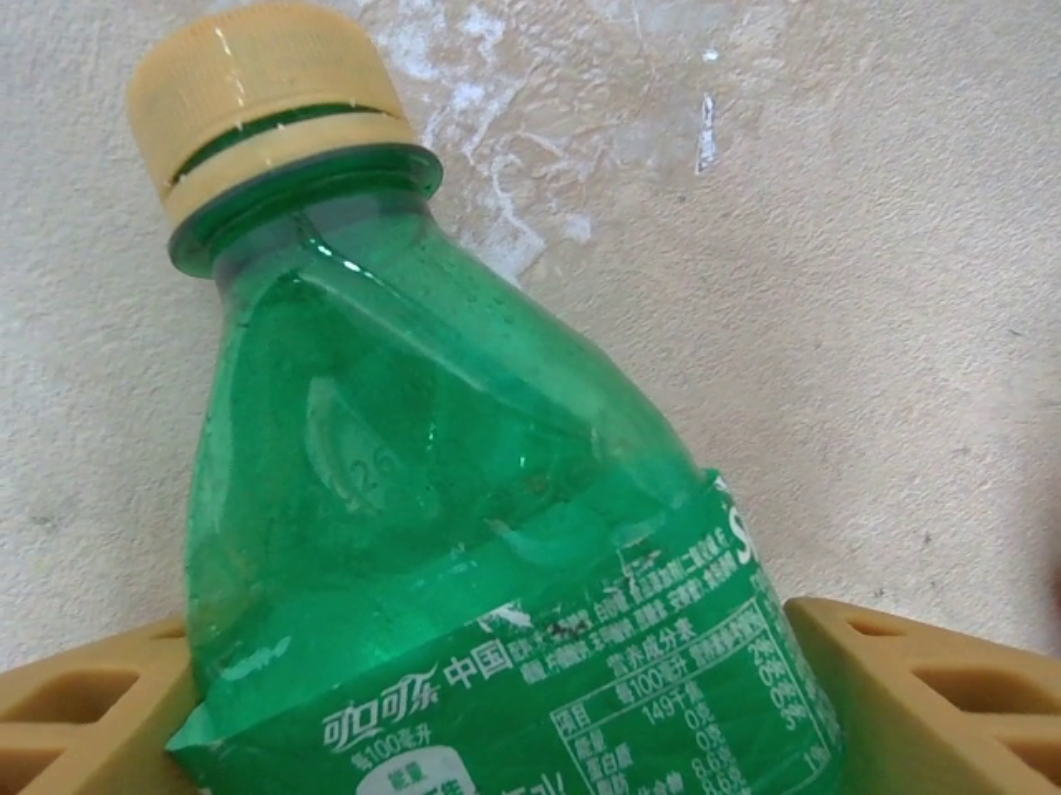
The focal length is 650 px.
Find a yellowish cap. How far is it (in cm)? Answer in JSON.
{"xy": [249, 65], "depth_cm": 6.3}
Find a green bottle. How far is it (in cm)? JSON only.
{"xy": [473, 578], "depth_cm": 6.0}
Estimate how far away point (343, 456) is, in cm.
6.2
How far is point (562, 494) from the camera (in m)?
0.061
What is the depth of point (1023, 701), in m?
0.064
